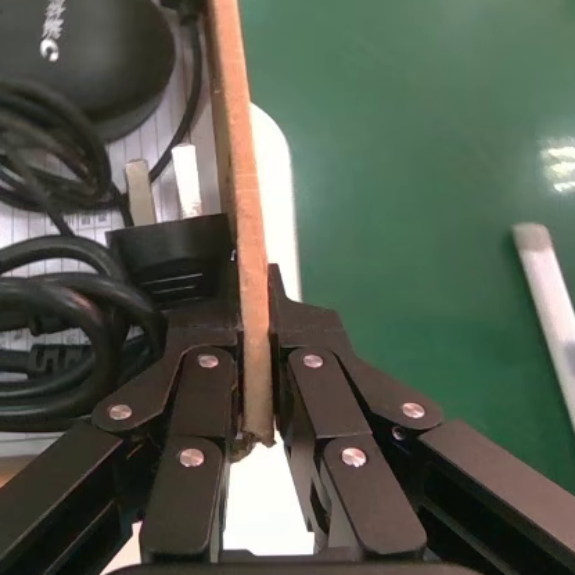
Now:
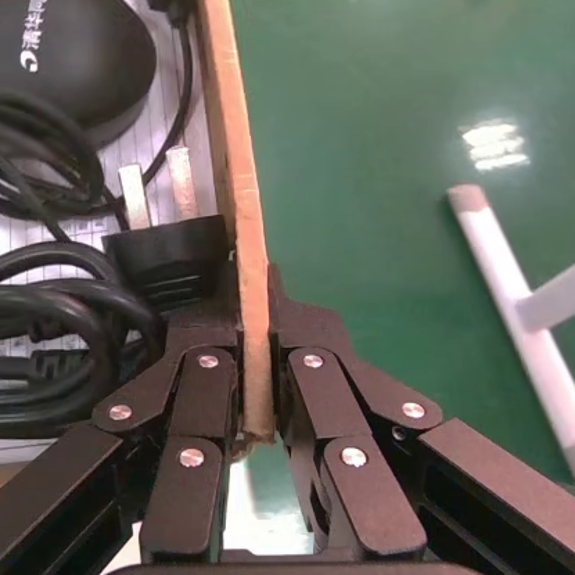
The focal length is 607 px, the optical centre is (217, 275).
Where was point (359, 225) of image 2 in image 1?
[421, 251]
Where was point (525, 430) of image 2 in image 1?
[561, 469]
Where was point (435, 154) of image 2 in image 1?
[505, 189]
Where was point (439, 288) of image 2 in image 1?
[492, 321]
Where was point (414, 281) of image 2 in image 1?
[468, 312]
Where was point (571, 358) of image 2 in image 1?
out of view
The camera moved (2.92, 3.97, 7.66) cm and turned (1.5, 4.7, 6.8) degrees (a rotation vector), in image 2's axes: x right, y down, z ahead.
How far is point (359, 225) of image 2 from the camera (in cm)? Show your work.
Same point in image 1: (421, 251)
Lens distortion: small
Corrected for the turn = (421, 251) rotated by (-1.5, -4.7, -6.8) degrees = (364, 247)
Shift in y = 247 - 225 = 22 px
Pixels from centre = 247 - 275 = -28 px
Depth = (focal length · move down - pixels from centre · move ahead) / shift = (607 · 3.97 - (-28) · 7.66) / 22 = (2409.79 - (-214.48)) / 22 = 2624.27 / 22 = 119.3 cm
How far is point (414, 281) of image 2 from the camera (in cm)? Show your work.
Same point in image 1: (468, 312)
Lens distortion: small
Corrected for the turn = (468, 312) rotated by (-1.5, -4.7, -6.8) degrees = (415, 300)
Shift in y = 300 - 281 = 19 px
Pixels from centre = 300 - 275 = 25 px
Depth = (focal length · move down - pixels from centre · move ahead) / shift = (607 · 3.97 - 25 · 7.66) / 19 = (2409.79 - 191.5) / 19 = 2218.29 / 19 = 116.8 cm
